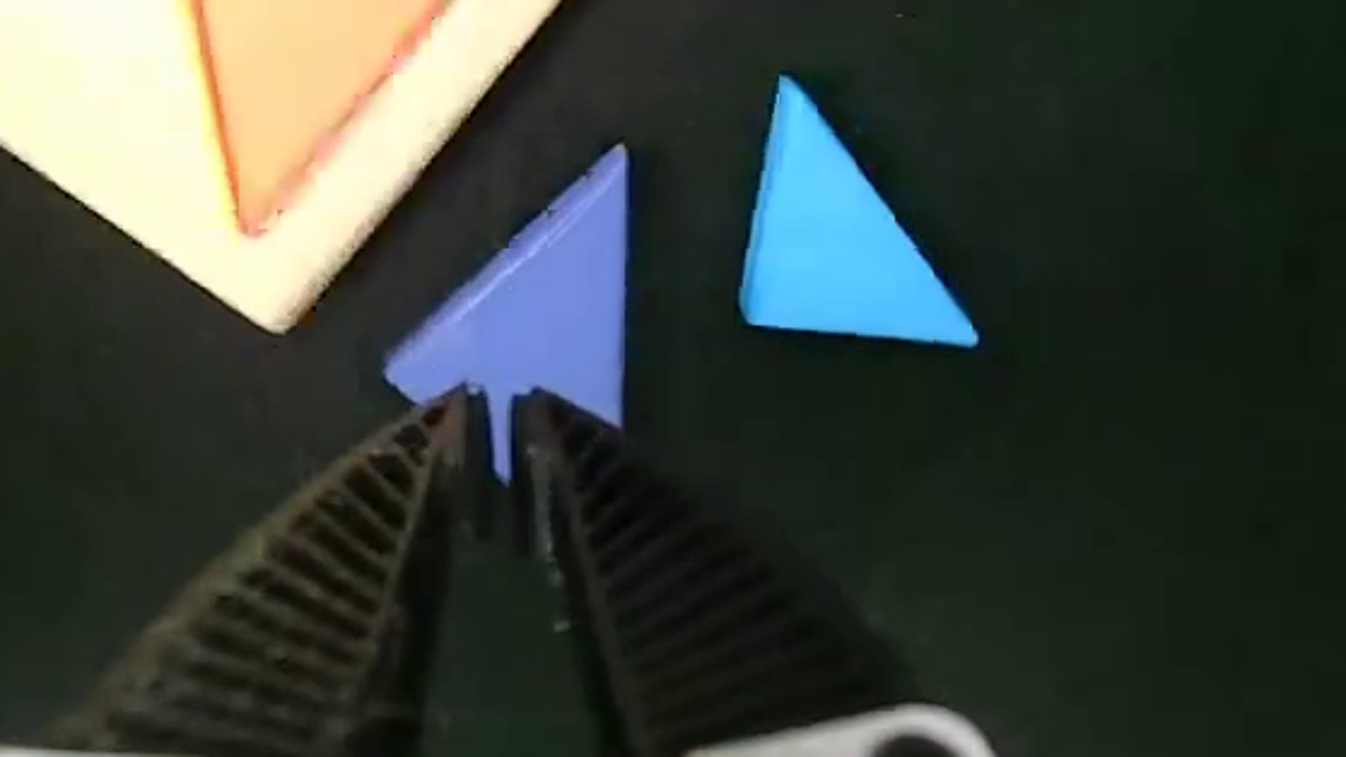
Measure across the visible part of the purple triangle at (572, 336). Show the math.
Physical size ≈ 2.8 cm
Edge pixels: (496, 254), (624, 393)
Size in pixels = √((624 − 496)² + (393 − 254)²) = 189 px
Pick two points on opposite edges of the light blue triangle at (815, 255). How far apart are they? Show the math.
Physical size ≈ 2.5 cm
Edge pixels: (741, 309), (886, 205)
Size in pixels = √((886 − 741)² + (309 − 205)²) = 178 px
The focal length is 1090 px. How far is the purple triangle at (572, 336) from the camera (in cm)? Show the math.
Depth = focal length × physical size / size in pixels = 1090 × 2.8 / 189 = 16.1 cm
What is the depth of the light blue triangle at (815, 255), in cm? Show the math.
Depth = focal length × physical size / size in pixels = 1090 × 2.5 / 178 = 15.3 cm
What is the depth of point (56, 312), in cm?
16.2
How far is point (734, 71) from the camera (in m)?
0.150
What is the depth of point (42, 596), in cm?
18.2
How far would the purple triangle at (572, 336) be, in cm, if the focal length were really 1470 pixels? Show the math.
Depth = focal length × physical size / size in pixels = 1470 × 2.8 / 189 = 21.8 cm
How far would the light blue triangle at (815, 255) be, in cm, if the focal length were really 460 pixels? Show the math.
Depth = focal length × physical size / size in pixels = 460 × 2.5 / 178 = 6.5 cm
